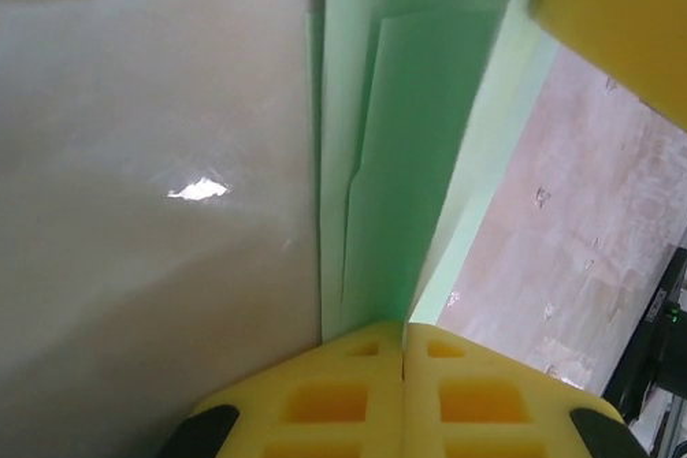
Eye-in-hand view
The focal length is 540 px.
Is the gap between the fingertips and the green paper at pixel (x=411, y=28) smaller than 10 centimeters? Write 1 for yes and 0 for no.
1
